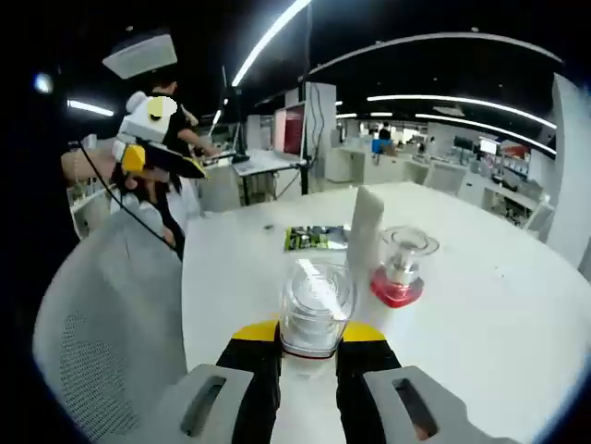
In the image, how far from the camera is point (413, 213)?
61.1 cm

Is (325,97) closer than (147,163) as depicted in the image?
No

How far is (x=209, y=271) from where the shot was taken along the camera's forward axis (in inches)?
13.59

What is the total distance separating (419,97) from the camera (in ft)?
11.889

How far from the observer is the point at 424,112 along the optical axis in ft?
13.327

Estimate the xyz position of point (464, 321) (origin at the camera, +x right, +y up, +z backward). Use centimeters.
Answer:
(24.9, -14.3, -21.0)

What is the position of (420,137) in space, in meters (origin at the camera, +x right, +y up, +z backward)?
(3.236, 2.671, -4.413)

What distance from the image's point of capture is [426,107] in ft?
12.955

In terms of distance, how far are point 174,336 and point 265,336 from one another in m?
0.252

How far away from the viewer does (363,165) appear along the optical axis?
347.6cm

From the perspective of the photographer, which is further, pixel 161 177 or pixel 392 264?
pixel 161 177

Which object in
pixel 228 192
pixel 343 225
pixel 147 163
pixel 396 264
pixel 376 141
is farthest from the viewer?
pixel 376 141

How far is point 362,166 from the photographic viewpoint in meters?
3.542

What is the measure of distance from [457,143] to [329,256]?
577.1 centimetres

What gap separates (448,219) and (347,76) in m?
4.920

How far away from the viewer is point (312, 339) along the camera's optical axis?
7.4cm

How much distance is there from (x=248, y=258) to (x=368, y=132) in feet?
18.407

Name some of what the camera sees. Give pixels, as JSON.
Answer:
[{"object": "clear bottle", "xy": [316, 304]}, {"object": "white table", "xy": [517, 314]}]
